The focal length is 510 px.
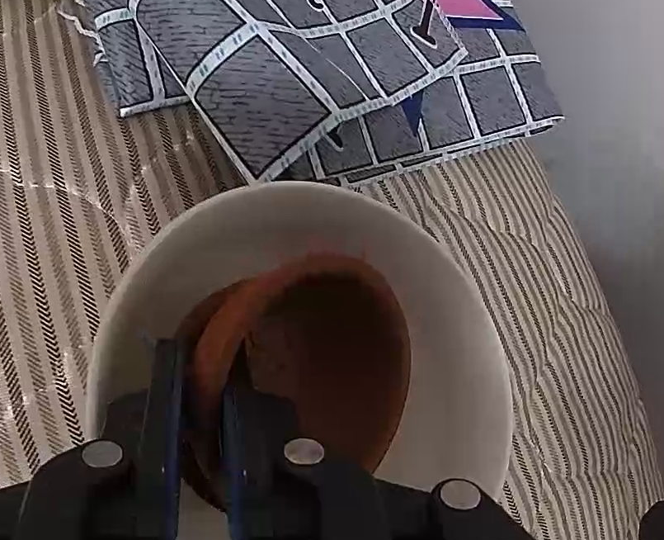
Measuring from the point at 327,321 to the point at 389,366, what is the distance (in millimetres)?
23

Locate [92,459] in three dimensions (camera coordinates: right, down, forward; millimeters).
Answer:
(-37, 32, 72)

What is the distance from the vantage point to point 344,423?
14.2 cm

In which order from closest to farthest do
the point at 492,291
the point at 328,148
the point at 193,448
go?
1. the point at 193,448
2. the point at 328,148
3. the point at 492,291

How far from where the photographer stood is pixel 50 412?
0.137 metres

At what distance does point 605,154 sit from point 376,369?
359 millimetres

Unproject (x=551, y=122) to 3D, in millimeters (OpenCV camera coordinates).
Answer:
(139, -84, 282)

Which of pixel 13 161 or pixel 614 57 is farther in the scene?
pixel 614 57

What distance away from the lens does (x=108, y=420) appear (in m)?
0.084

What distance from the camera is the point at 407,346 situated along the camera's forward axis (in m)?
0.140

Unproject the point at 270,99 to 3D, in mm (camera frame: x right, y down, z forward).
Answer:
(-18, -54, 155)

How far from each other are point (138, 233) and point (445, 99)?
0.183 meters

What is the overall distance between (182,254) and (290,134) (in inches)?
2.25

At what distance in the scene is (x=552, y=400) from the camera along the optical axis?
243 mm

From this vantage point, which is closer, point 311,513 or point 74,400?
point 311,513

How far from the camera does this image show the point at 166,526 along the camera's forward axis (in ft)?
0.219

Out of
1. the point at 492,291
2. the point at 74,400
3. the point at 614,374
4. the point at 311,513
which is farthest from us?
the point at 614,374

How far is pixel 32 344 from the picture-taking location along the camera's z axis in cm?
14.1

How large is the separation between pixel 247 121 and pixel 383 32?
12.1 cm

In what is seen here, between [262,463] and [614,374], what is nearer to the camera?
[262,463]

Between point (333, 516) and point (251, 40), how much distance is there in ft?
0.471

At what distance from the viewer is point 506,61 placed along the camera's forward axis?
278mm

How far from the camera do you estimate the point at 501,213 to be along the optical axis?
0.277 m
